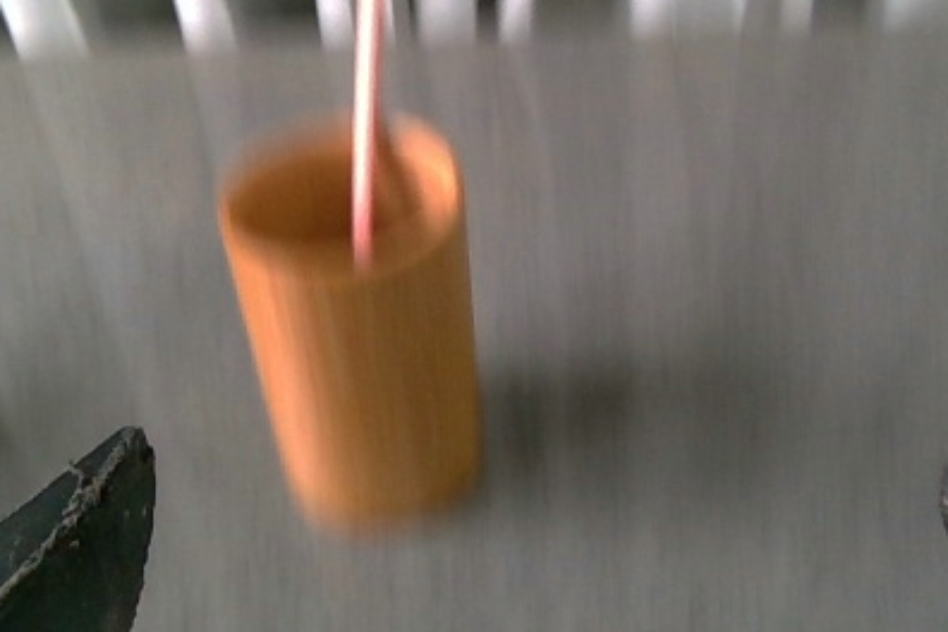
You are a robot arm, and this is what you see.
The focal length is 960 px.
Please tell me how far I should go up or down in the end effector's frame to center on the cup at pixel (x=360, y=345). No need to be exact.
down by 114 mm
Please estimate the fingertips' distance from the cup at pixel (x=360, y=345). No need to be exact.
214 mm
